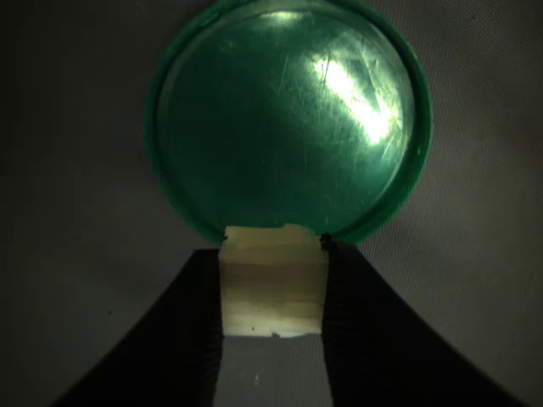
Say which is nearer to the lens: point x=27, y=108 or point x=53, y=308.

point x=27, y=108

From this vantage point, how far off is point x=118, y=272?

around 7.2 inches

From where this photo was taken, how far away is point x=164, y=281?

around 7.1 inches

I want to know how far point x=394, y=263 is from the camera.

around 6.9 inches

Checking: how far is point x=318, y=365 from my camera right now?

around 7.7 inches

